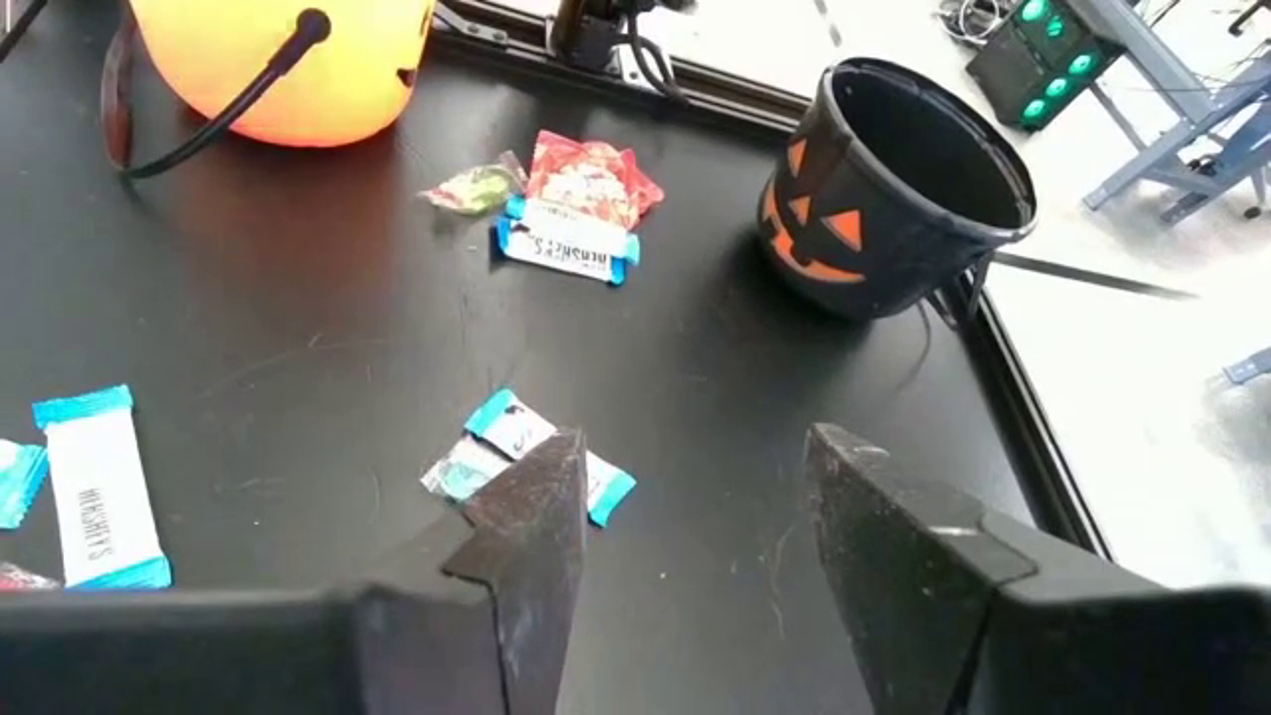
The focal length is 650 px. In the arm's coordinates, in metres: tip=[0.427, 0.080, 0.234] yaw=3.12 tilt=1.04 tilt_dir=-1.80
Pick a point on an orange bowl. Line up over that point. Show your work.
Orange bowl: at (279, 72)
Where the gripper would land: (486, 693)
Offset right in the picture ~ -0.155 m
Offset up in the picture ~ 0.257 m
Picture right, in the arm's axes = (cos(yaw), sin(yaw)) = (cos(3.12), sin(3.12)) = (-1.000, 0.022)
Picture up, in the arm's axes = (-sin(yaw), cos(yaw)) = (-0.022, -1.000)
Move = offset right * picture right + offset up * picture up = -0.155 * (-1.000, 0.022) + 0.257 * (-0.022, -1.000) = (0.149, -0.260) m
New position = tip + move = (0.427, 0.080) + (0.149, -0.260) = (0.576, -0.180) m
Length of the move = sqrt(0.149**2 + (-0.260)**2) = 0.300 m
Already lined up (within 0.02 m)? 0.300 >= 0.02, so no
